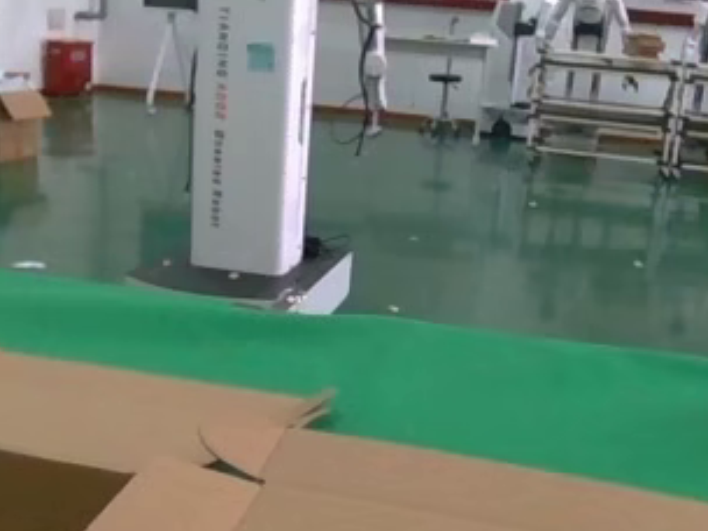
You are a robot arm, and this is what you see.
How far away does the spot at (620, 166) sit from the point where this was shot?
around 6.353 m
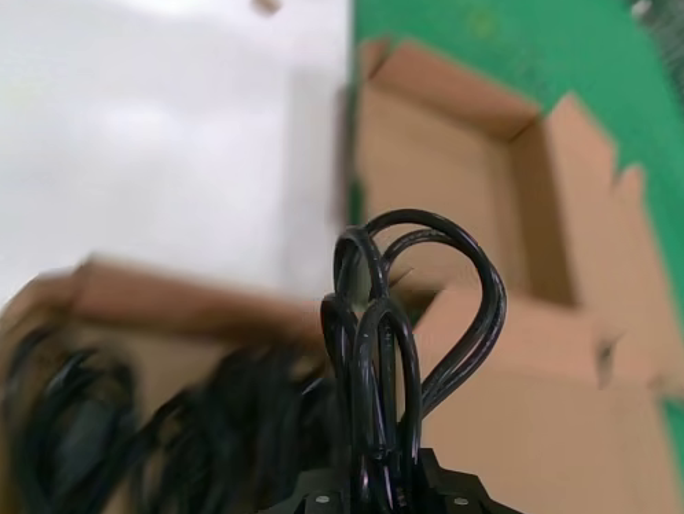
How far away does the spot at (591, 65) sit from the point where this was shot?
around 0.780 m
